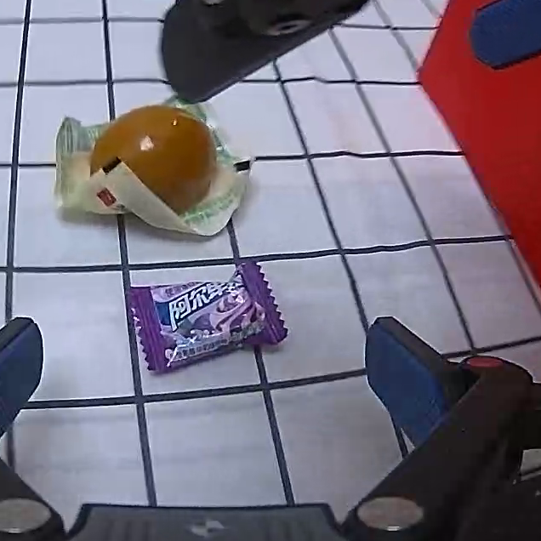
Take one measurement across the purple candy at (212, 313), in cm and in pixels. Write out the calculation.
Actual size ≈ 4.3 cm
Opposite edges: (137, 333), (273, 298)
Apparent size = sqrt((273 - 137)^2 + (333 - 298)^2) = 140 px
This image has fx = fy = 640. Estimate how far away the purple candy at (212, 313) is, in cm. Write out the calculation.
Depth = focal length * actual size / apparent size = 640 * 4.3 / 140 = 19.7 cm
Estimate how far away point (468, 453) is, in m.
0.070
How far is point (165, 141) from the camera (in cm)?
20.5
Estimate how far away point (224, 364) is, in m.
0.182
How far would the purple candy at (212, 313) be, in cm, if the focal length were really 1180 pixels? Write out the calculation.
Depth = focal length * actual size / apparent size = 1180 * 4.3 / 140 = 36.2 cm
